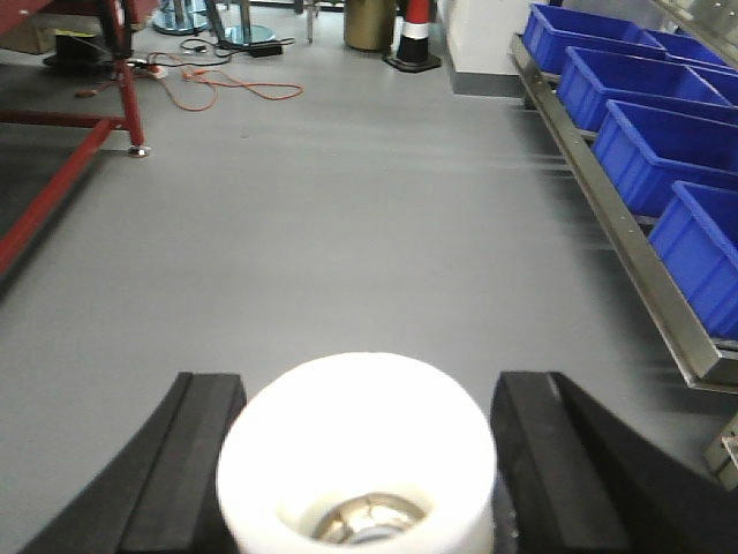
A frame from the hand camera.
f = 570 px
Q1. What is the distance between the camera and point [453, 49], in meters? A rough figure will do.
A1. 2.9 m, roughly.

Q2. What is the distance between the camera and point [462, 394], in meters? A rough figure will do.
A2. 0.1 m, roughly.

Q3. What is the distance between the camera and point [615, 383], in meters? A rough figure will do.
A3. 1.6 m, roughly.

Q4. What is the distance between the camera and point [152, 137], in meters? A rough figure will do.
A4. 2.3 m, roughly.

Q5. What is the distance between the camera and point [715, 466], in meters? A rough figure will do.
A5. 1.4 m, roughly.

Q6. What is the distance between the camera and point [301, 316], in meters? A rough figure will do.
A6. 1.7 m, roughly.

